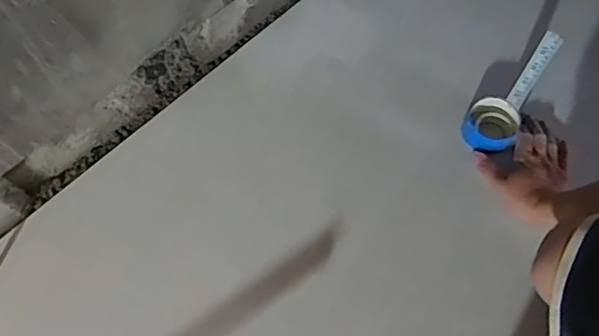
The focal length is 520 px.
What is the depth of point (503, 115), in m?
0.684
